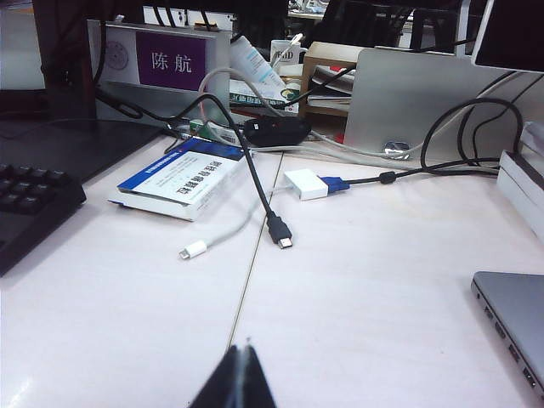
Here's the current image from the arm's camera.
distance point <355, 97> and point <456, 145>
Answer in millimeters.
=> The distance from point <355, 97> to point <456, 145> is 175 mm.
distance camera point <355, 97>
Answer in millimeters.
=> In camera coordinates, point <355, 97> has a depth of 611 mm.
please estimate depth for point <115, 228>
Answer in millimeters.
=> The estimated depth of point <115, 228> from the camera is 402 mm.
